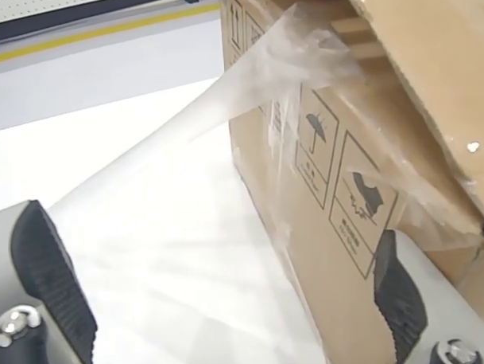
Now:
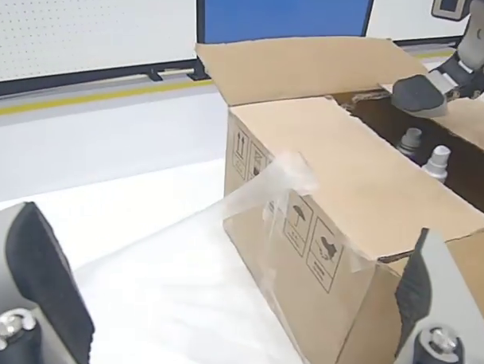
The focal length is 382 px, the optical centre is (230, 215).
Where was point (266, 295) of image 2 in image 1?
[281, 259]
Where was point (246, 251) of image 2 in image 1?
[255, 194]
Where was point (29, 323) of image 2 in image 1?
on the gripper
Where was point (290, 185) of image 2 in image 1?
[299, 75]
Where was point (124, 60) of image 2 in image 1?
out of view
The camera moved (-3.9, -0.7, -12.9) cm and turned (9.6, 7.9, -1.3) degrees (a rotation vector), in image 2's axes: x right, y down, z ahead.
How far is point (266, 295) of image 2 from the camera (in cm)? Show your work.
Same point in image 1: (281, 259)
Lens distortion: small
Corrected for the turn = (281, 259) rotated by (-9.6, -7.9, 1.3) degrees = (227, 326)
Parallax in x = 227 - 266 = -39 px
Pixels from centre = 227 - 230 = -3 px
Depth = (focal length × move right - pixels from centre × move ahead) / parallax = (382 × (-3.9) - (-3) × (-12.9)) / (-39) = (-1489.8 - 38.7) / (-39) = -1528.5 / (-39) = 39.2 cm
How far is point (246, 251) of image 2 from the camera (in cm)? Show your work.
Same point in image 1: (255, 194)
Lens distortion: small
Corrected for the turn = (255, 194) rotated by (-9.6, -7.9, 1.3) degrees = (202, 258)
Parallax in x = 202 - 246 = -44 px
Pixels from centre = 202 - 230 = -28 px
Depth = (focal length × move right - pixels from centre × move ahead) / parallax = (382 × (-3.9) - (-28) × (-12.9)) / (-44) = (-1489.8 - 361.2) / (-44) = -1851 / (-44) = 42.1 cm
